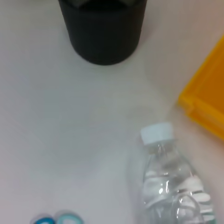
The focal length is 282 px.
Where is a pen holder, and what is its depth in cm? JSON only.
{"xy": [102, 28], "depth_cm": 23.2}
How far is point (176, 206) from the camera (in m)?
0.24
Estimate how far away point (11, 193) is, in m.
0.28
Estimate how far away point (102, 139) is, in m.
0.29
